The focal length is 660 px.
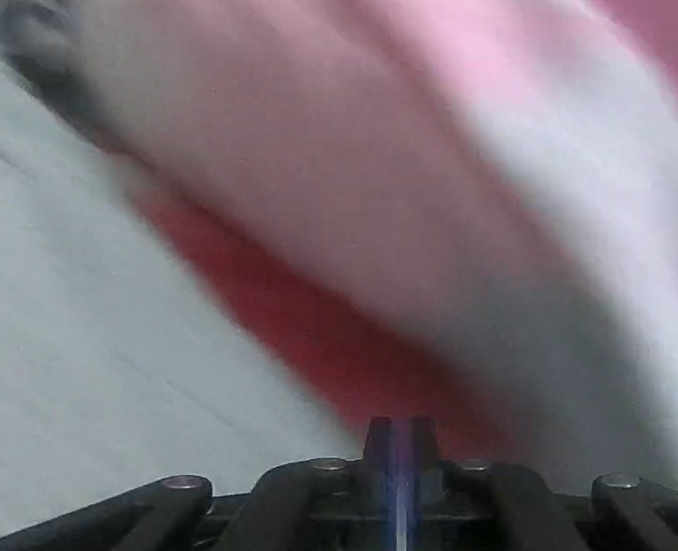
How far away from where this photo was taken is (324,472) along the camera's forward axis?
9.8 cm

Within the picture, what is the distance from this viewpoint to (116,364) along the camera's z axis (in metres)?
0.189

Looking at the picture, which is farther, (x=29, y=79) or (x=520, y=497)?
(x=29, y=79)

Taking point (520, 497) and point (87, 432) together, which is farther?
point (87, 432)

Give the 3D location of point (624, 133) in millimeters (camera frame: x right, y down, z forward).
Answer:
(67, -34, 146)

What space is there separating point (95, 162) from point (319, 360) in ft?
0.403

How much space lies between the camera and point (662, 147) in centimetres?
14.3

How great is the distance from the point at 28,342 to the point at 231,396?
0.063 meters

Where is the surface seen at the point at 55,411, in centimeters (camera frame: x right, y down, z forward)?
(-7.7, 3.6, 16.8)

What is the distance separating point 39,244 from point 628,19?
19.3cm

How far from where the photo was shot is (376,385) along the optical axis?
21.3 cm

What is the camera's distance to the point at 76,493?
0.495ft

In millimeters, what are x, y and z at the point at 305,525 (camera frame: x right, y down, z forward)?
(-5, 33, 86)

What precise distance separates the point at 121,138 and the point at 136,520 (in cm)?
21.6

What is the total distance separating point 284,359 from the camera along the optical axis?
0.214m

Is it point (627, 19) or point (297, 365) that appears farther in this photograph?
point (297, 365)

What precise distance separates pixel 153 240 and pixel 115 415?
0.263ft

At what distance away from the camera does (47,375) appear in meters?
0.176

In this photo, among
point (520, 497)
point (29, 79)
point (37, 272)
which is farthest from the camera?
point (29, 79)

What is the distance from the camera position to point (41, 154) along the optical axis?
9.65 inches

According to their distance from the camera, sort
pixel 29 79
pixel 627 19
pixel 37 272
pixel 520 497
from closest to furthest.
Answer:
pixel 520 497, pixel 627 19, pixel 37 272, pixel 29 79

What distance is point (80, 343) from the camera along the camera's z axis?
0.622 feet

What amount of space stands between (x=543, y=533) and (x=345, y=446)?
120 mm
